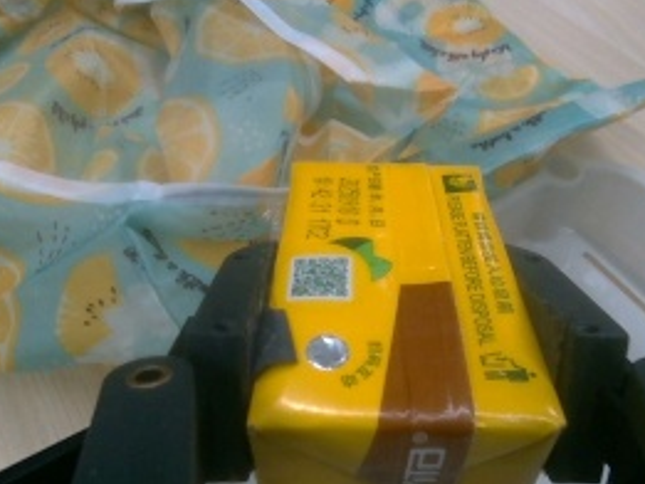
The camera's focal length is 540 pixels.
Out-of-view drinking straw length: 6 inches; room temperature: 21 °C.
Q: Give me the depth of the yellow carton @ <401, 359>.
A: ~0.074 m
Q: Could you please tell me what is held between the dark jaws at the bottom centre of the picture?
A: A yellow drink carton
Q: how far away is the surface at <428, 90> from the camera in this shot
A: ~0.206 m
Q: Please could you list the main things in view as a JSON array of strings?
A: ["yellow carton", "dark gripper jaws", "teal fabric or plastic with an orange-slice pattern", "translucent whitish plastic container", "light wood-look surface"]
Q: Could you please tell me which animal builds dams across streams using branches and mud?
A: Beavers build dams across streams using branches and mud.
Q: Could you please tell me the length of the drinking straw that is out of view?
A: The out-of-view drinking straw is 6 inches long.
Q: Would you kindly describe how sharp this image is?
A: The image is somewhat soft and grainy, so the smaller printed text is hard to read.
